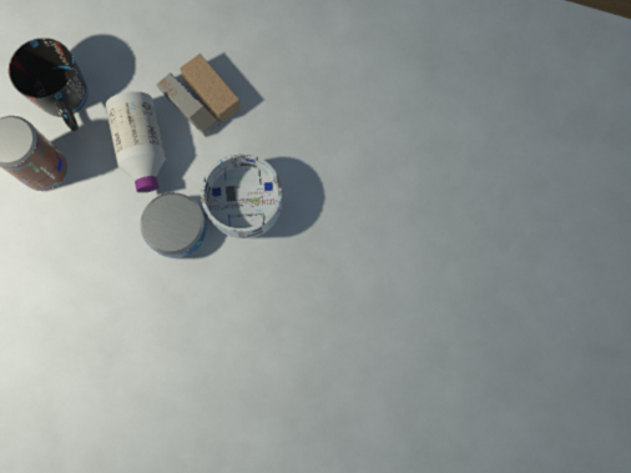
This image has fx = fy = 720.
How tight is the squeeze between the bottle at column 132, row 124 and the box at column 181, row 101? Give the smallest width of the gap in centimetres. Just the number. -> 2.0
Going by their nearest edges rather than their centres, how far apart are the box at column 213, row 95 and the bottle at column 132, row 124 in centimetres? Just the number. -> 5.6
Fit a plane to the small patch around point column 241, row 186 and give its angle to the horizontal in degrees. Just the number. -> 0
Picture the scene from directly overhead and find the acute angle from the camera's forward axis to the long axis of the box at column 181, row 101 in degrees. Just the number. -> 46
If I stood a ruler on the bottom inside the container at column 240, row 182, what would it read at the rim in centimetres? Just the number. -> 4.1
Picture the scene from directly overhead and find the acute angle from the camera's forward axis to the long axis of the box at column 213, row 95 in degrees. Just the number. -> 42
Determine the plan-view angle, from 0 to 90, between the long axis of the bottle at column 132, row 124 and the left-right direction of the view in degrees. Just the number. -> 76
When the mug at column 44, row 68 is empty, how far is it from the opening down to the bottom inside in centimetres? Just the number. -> 8.2
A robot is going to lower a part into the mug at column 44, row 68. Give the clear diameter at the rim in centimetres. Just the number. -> 8.4
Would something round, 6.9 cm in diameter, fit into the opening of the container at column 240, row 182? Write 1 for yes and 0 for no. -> 1
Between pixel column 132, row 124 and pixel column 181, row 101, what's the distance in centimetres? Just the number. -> 8.5
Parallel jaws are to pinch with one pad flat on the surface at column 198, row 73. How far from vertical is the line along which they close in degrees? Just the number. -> 0
